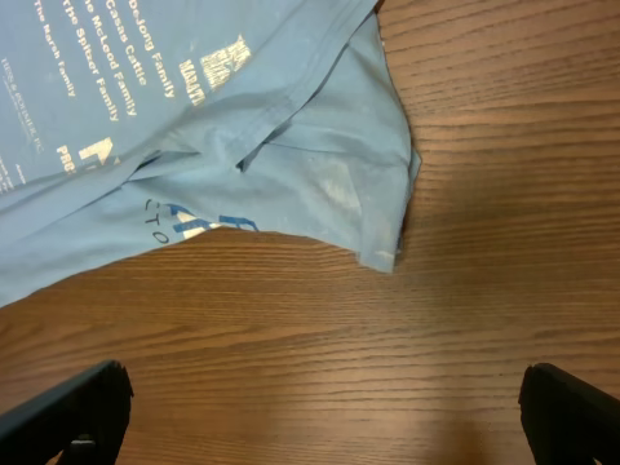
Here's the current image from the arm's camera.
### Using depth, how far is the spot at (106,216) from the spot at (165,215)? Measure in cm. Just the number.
6.6

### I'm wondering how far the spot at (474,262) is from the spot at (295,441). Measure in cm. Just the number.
23.3

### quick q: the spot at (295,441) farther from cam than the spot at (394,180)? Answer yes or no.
yes

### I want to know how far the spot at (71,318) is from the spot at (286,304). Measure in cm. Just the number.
24.3

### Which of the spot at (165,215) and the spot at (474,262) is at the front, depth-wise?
spot at (474,262)

